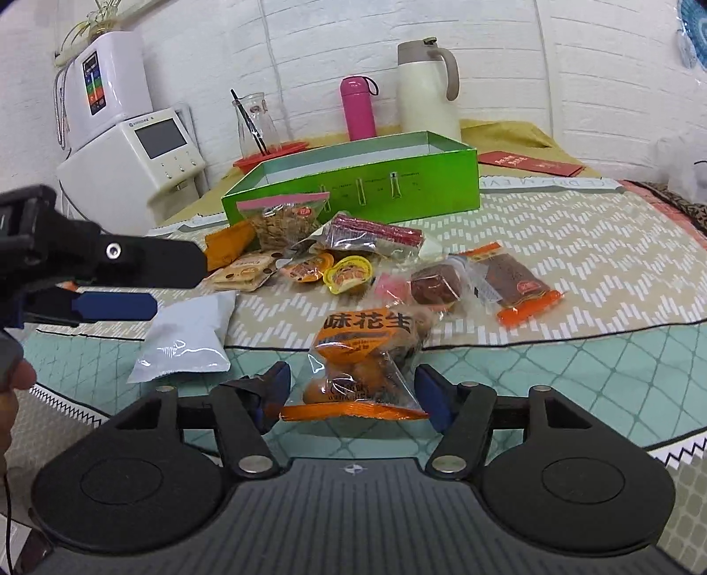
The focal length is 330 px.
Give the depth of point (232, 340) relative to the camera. Close to 9.0 inches.
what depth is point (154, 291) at It's roughly 12.9 inches from the lens.
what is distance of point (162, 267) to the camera Maybe 4.1 inches.
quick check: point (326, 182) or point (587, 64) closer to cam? It's point (326, 182).
